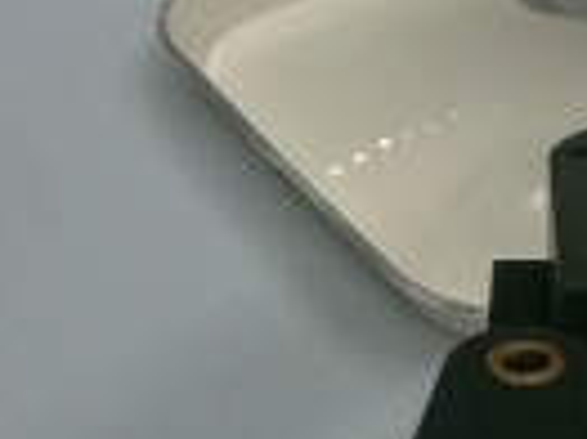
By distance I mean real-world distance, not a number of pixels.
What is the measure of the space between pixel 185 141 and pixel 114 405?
0.08m

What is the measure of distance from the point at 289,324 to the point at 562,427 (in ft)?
0.50

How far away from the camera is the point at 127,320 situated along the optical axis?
0.724 ft

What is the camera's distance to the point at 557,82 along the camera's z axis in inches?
10.00

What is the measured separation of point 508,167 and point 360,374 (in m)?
0.07

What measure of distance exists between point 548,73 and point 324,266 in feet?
0.28

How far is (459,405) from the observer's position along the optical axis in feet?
0.22

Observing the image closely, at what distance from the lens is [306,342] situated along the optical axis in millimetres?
210

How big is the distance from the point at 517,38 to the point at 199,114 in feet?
0.29

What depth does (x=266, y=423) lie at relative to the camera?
0.20 metres

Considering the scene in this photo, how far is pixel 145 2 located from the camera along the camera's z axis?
30.3 cm

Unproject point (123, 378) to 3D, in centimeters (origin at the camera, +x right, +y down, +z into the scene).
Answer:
(-3.2, 3.1, 21.0)

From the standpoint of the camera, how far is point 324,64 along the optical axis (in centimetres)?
27.0

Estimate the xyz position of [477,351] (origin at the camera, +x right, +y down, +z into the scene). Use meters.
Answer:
(0.014, 0.010, 0.073)

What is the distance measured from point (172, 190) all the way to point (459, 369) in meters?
0.18

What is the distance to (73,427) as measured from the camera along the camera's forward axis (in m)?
0.20

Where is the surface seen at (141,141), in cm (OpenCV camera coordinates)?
(-3.6, -2.0, 26.0)

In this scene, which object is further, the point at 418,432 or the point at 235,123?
the point at 235,123

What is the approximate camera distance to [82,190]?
25.0 cm

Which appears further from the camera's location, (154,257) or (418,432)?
(154,257)
